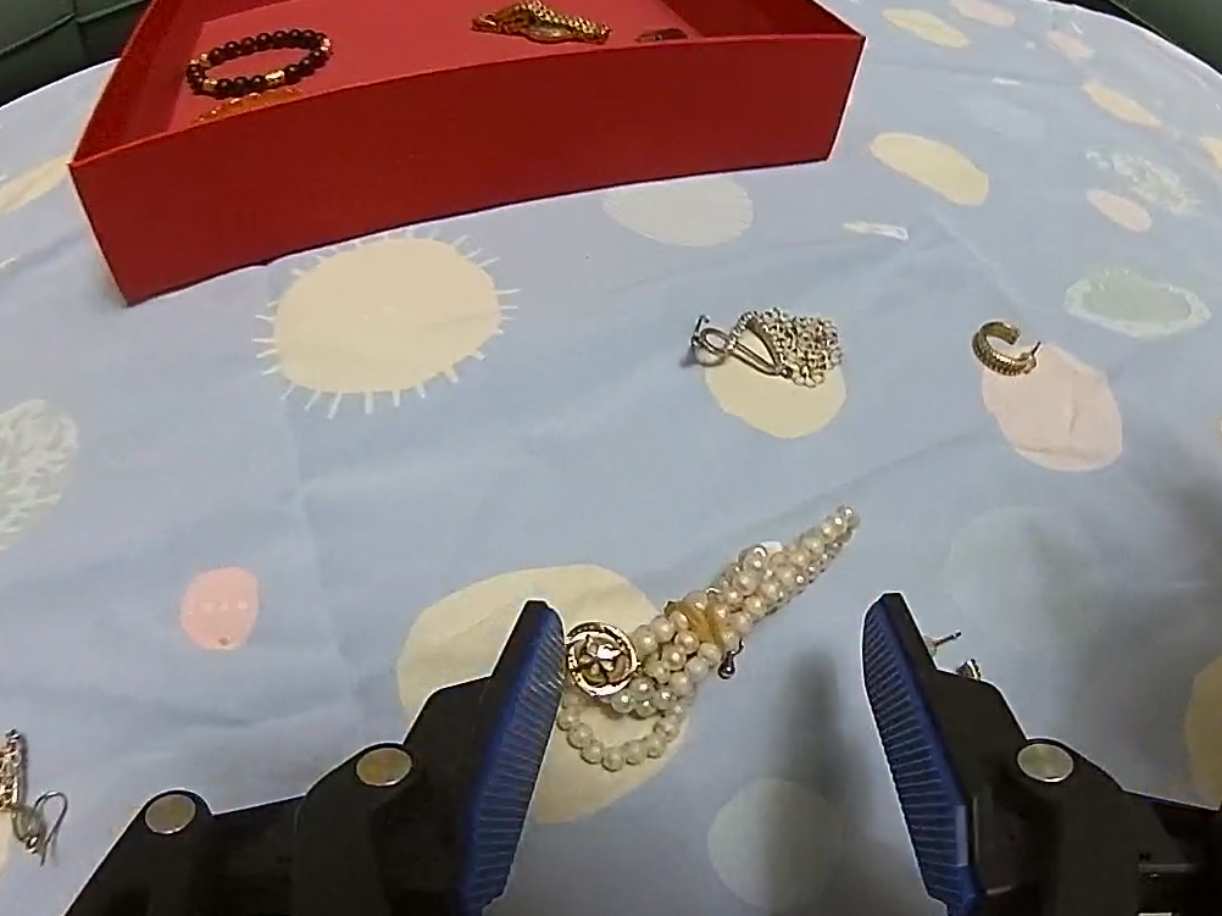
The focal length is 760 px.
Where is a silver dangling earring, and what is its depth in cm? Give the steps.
Location: (775, 343)
Edges: (695, 327), (841, 359)
Apparent span = √((841 - 695)² + (359 - 327)²) = 149 px
Real span ≈ 3.8 cm
Depth = focal length · real span / apparent span = 760 · 3.8 / 149 = 19.4 cm
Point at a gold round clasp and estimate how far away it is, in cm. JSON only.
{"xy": [601, 659], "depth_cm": 13.2}
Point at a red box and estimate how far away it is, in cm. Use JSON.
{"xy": [470, 151], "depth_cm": 19.1}
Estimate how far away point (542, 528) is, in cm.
14.9
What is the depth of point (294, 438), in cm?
15.3
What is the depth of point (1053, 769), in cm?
7.3
